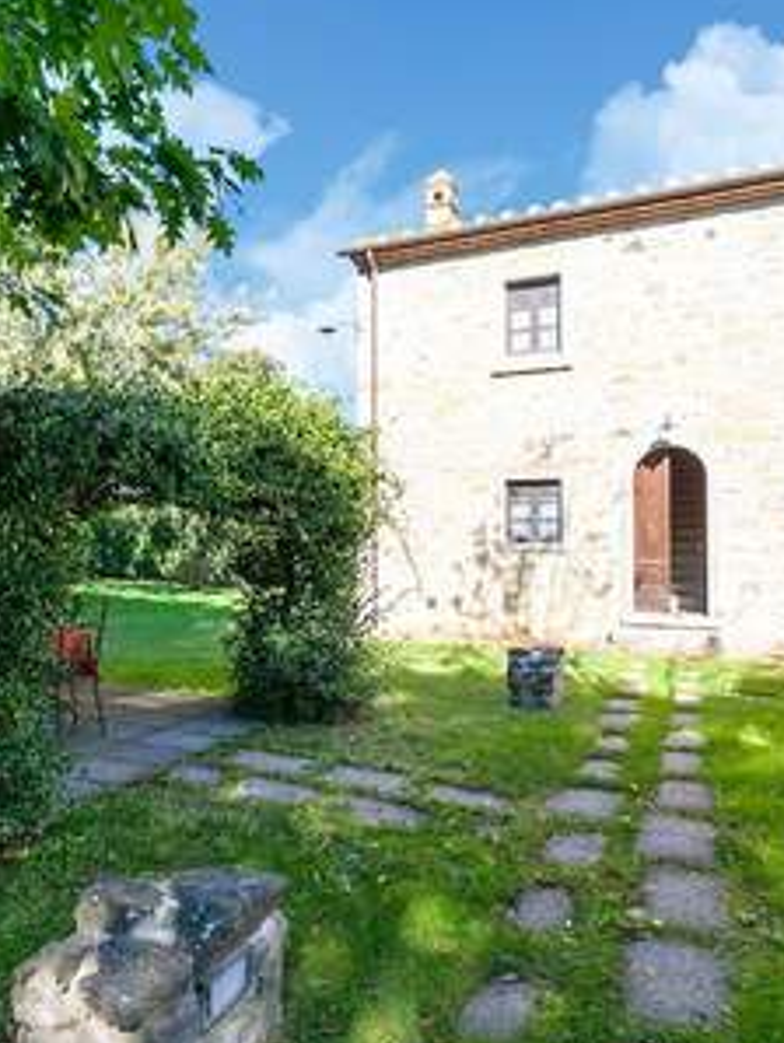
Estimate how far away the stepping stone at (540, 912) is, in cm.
374.8
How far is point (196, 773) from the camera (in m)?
5.664
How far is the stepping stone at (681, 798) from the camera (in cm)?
526.8
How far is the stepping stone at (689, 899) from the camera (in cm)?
382.0
